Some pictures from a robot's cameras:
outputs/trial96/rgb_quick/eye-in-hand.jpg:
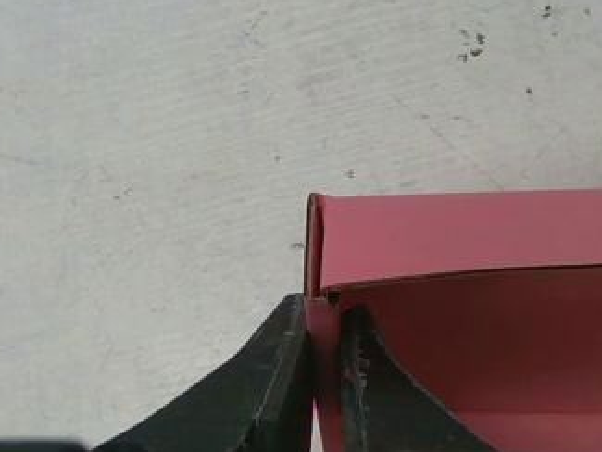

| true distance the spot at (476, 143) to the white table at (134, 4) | 12.7 cm |
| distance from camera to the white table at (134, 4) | 25.3 cm |
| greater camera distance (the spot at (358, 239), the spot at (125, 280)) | the spot at (125, 280) |
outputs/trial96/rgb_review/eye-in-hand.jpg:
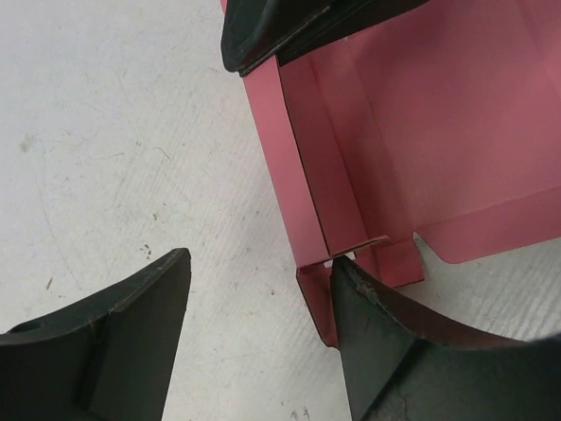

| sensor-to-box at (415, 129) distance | 19.9 cm |
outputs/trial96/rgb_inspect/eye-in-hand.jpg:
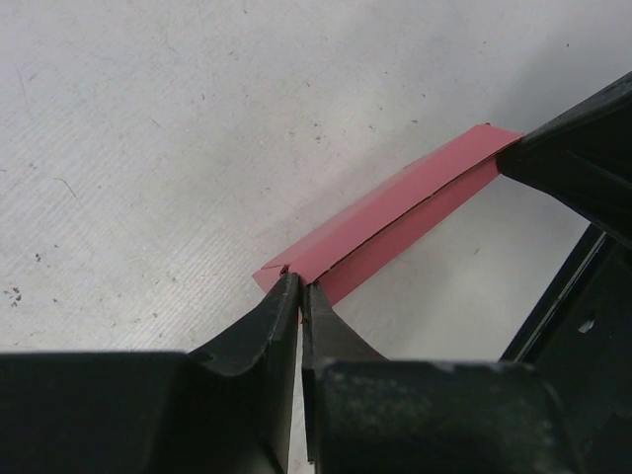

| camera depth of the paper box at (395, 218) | 16.2 cm |
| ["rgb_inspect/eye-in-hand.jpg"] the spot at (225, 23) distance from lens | 26.7 cm |
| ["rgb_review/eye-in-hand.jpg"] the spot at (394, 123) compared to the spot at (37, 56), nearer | the spot at (394, 123) |
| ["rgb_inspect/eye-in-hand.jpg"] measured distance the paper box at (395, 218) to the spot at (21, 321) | 22.5 cm |
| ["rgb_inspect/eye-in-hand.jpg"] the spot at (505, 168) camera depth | 18.4 cm |
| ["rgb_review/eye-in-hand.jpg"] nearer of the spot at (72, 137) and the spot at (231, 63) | the spot at (231, 63) |
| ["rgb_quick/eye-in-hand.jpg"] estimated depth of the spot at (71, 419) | 20.7 cm |
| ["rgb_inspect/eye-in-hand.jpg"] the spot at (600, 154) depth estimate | 14.5 cm |
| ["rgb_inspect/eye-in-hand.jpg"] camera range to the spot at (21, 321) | 22.8 cm |
